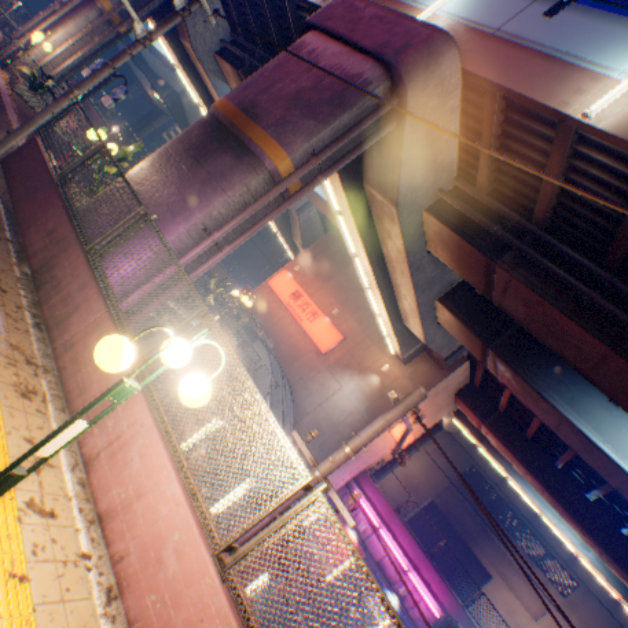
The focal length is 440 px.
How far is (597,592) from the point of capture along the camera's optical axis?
38.1 metres

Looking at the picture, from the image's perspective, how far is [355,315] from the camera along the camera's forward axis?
26.4 meters

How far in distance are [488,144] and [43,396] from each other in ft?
34.0

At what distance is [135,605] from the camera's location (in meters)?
4.31

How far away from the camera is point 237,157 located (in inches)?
369

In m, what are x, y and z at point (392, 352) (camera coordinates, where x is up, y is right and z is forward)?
(-1.96, 4.08, 24.06)

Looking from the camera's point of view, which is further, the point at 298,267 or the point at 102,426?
the point at 298,267

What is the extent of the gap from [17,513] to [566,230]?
37.5 feet

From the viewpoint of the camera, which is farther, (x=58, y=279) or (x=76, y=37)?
(x=76, y=37)

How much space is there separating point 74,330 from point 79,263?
129cm

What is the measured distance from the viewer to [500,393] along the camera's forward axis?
24.7 m

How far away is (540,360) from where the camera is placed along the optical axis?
49.5ft

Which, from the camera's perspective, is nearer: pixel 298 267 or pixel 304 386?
pixel 304 386

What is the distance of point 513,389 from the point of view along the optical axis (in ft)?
54.6

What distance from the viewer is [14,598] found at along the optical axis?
3.40 meters

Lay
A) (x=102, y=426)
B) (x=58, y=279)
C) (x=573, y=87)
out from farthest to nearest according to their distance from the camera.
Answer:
1. (x=573, y=87)
2. (x=58, y=279)
3. (x=102, y=426)

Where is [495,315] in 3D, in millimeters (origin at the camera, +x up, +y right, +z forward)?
(23, 6350, 16161)

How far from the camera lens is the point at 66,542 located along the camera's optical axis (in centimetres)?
423

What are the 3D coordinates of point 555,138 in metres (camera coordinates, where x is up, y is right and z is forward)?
(3.48, 4.70, 8.79)

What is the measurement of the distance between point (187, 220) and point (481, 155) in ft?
23.9

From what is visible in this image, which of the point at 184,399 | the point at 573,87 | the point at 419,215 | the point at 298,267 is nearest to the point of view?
the point at 184,399

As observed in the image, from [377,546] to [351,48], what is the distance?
23.9 m

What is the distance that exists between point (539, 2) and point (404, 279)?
27.2ft
